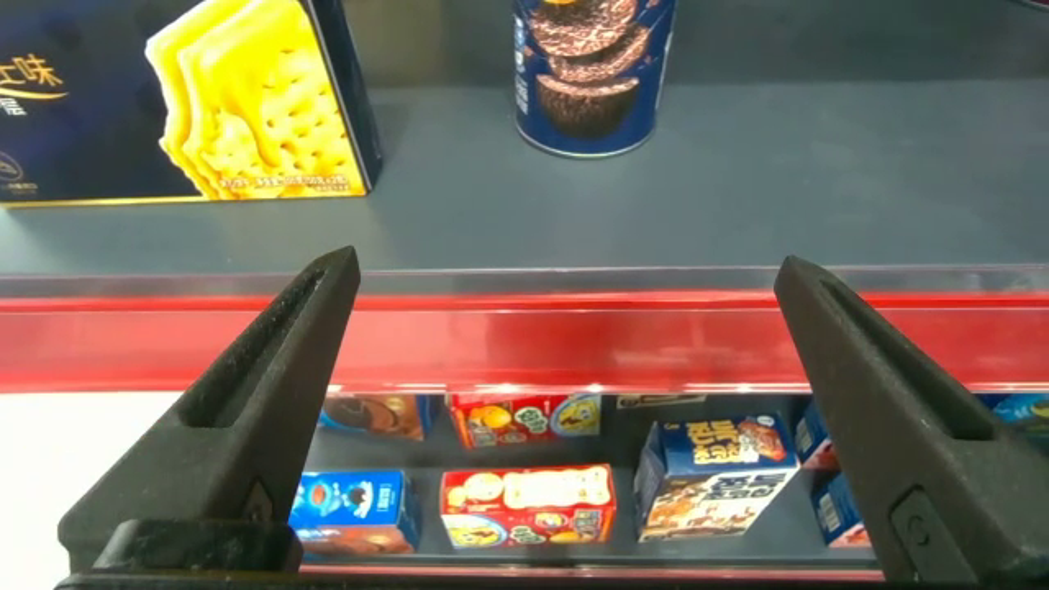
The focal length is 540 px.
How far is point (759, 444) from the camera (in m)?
0.400
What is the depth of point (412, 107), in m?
0.247
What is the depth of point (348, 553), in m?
0.469
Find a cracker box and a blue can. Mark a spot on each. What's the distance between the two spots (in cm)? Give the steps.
Cracker box: at (215, 99), depth ≈ 18.2 cm
Blue can: at (592, 82), depth ≈ 19.8 cm
Difference in the image plane ≈ 13.2 cm
Depth difference = 19.8 − 18.2 = 1.6 cm
Straight-line distance = √(difference in the image plane² + depth difference²) = √(13.2² + 1.6²) = 13.3 cm
